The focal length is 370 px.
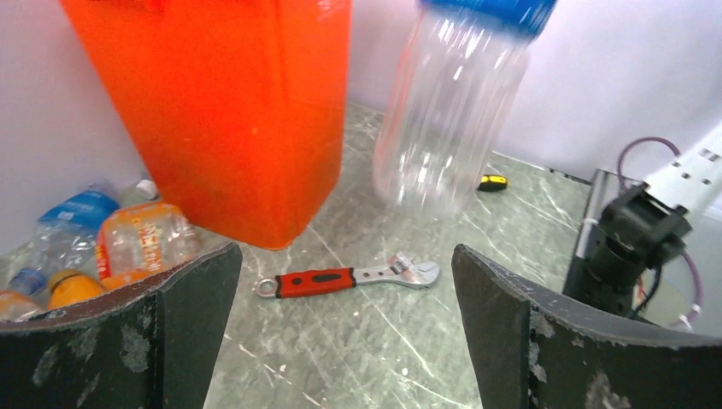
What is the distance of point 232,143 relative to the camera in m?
0.427

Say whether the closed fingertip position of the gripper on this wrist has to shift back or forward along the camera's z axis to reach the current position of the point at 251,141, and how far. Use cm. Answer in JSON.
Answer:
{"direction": "forward", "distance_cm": 26.7}

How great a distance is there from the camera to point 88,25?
38.1 centimetres

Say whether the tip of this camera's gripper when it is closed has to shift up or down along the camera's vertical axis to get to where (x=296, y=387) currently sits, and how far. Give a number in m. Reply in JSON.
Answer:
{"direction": "down", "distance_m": 0.185}

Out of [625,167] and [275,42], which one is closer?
[275,42]

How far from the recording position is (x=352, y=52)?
2.923 feet

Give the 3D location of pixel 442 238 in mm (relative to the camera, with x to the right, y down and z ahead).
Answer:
(131, 50, 587)

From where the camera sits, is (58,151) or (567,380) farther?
(58,151)

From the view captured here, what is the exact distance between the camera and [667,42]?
22.28 inches

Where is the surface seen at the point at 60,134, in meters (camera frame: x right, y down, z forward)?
(-0.443, -0.107, 0.538)

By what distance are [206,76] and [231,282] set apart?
0.988 ft

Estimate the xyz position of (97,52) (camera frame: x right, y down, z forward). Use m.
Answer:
(-0.293, -0.172, 0.405)

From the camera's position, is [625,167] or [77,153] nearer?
[77,153]

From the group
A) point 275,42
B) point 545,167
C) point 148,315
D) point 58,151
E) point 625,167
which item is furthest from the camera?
point 545,167

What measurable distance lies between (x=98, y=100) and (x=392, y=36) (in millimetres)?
578

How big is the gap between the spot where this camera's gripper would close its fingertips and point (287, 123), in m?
0.307

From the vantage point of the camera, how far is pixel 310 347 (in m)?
0.445

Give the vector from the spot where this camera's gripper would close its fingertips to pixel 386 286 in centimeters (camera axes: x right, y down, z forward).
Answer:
(4.4, 9.4, 36.4)

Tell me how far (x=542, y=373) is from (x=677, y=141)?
773 mm

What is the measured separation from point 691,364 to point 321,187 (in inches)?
22.45

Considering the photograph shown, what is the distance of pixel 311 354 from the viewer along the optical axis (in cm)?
43.8

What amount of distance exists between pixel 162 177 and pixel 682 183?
0.671m

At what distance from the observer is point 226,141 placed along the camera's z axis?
427 millimetres

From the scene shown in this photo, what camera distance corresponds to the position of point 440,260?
553mm

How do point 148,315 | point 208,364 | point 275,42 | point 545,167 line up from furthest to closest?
point 545,167 > point 275,42 > point 208,364 > point 148,315

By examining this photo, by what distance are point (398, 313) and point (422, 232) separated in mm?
157

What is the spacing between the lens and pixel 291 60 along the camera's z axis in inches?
15.22
